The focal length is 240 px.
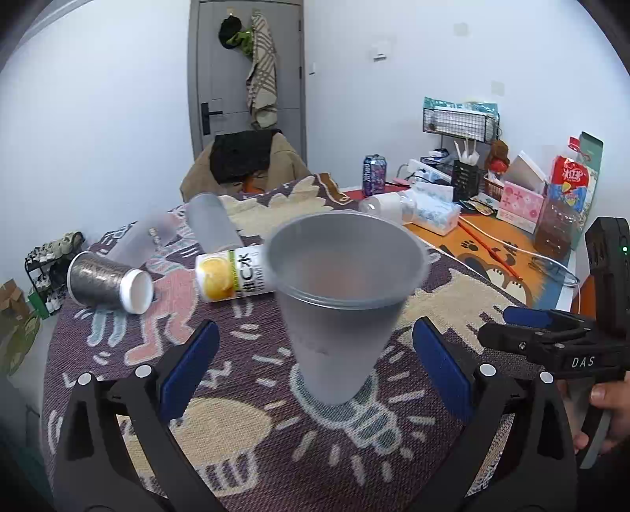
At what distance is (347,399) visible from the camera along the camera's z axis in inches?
7.30

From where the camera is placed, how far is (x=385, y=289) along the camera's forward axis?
156 millimetres

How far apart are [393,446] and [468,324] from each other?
0.180 m

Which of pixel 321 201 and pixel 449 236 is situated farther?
pixel 321 201

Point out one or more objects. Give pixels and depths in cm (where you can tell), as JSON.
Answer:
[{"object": "yellow-labelled cup", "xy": [232, 278], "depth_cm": 27.1}, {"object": "grey frosted cup", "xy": [343, 292], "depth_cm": 17.3}, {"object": "patterned woven mat", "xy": [252, 398], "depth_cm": 18.9}, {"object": "dark glittery cup", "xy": [106, 284]}, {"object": "can", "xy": [374, 175], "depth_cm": 60.0}]

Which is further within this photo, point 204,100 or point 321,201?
point 204,100

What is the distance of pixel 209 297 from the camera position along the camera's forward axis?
0.273 metres

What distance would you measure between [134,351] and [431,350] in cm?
30.7

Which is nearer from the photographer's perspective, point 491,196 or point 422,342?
point 422,342

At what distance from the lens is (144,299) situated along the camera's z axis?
0.272 m

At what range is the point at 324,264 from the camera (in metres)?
0.164

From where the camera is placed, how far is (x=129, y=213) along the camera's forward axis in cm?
136.1

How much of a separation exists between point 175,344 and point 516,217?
2.653 ft

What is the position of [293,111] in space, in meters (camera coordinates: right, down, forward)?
(-0.166, -1.104, 1.659)

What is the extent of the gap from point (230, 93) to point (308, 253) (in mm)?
1749

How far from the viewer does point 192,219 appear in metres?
0.416

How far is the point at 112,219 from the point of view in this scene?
4.242 feet

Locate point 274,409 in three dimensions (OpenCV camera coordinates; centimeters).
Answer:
(-3.6, 13.9, 18.1)
